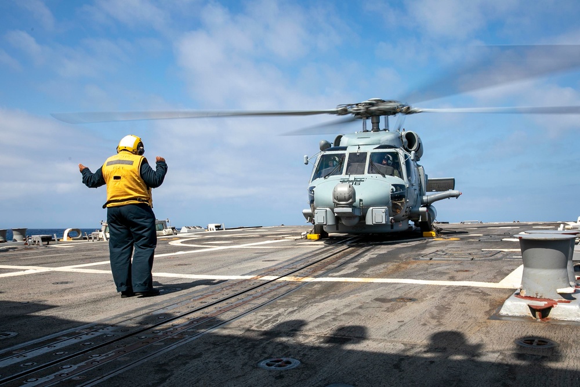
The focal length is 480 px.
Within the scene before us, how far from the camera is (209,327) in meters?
4.35

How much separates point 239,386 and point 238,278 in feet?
13.9

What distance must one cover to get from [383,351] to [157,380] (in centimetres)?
164

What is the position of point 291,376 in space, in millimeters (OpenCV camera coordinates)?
(9, 1198, 3109)

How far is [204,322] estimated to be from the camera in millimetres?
4543

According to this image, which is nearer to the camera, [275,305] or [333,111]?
[275,305]

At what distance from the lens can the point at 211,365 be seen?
11.0ft

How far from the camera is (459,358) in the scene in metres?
3.38

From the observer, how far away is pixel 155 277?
760 centimetres

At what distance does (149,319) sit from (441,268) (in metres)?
4.77

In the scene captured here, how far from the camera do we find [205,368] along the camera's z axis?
3.29 m

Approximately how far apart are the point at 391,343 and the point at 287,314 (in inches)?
51.3

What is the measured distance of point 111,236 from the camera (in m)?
6.08

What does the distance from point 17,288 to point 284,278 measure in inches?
146

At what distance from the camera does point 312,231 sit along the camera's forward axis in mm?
15055

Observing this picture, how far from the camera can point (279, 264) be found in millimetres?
8750

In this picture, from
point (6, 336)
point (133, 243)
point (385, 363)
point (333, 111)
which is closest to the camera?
point (385, 363)

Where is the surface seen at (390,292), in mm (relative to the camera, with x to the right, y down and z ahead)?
(1209, 1199, 5750)

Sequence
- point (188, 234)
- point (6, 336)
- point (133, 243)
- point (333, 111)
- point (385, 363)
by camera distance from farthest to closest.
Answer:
1. point (188, 234)
2. point (333, 111)
3. point (133, 243)
4. point (6, 336)
5. point (385, 363)

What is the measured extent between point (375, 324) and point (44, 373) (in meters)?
2.67

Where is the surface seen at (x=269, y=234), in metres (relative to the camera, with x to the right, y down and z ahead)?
(-0.80, 1.64, 18.95)

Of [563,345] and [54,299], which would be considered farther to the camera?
[54,299]

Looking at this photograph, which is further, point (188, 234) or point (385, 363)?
point (188, 234)
